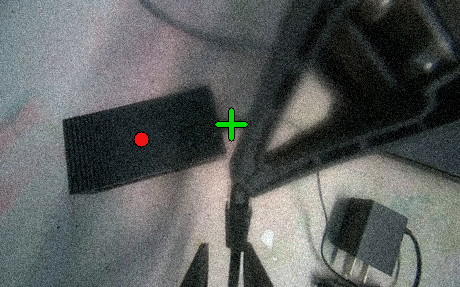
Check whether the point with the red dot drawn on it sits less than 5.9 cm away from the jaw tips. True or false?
false

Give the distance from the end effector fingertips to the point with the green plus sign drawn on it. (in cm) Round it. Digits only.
11

